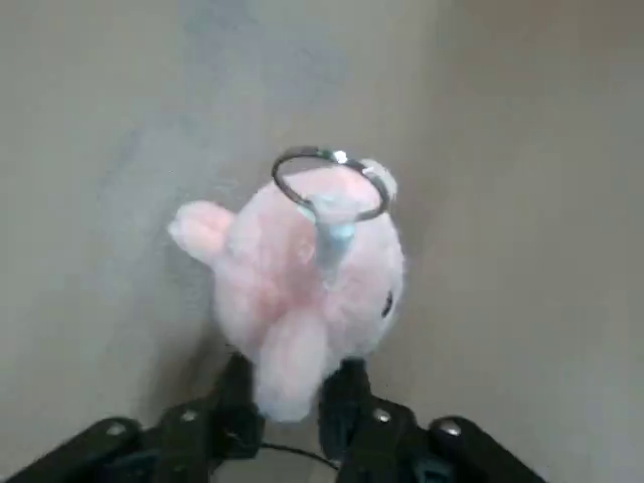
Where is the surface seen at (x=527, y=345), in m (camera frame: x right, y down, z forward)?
(0.114, 0.056, 0.217)

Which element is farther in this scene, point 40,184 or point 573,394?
point 573,394

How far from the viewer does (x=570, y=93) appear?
0.224 m

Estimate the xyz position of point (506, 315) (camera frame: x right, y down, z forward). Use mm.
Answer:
(101, 39, 215)

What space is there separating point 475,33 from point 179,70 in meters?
0.159

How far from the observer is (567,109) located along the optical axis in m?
0.223

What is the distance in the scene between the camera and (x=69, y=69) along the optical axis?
0.579 ft

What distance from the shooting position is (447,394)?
20.8cm

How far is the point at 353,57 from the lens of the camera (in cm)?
20.1

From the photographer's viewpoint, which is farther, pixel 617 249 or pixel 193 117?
pixel 617 249

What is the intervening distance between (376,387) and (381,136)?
0.131 m

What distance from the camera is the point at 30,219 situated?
173 mm

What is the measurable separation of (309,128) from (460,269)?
109mm

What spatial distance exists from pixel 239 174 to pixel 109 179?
0.196 ft

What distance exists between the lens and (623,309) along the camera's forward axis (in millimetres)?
228

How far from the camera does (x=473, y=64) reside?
21.3cm

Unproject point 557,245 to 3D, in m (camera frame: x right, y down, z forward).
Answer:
(0.133, 0.000, 0.221)

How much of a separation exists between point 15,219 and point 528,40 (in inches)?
10.99

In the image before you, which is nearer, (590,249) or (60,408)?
(60,408)

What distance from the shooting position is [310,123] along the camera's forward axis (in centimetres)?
19.7

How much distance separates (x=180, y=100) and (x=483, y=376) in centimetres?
21.2
